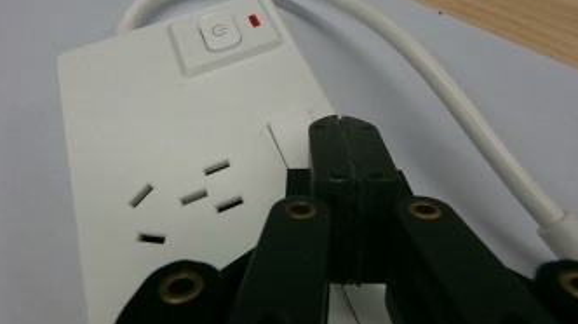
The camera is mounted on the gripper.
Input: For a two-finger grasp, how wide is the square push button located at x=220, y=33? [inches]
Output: 0.5 inches
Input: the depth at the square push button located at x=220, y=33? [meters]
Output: 0.139 meters
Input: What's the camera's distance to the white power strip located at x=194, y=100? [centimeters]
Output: 12.7 centimeters
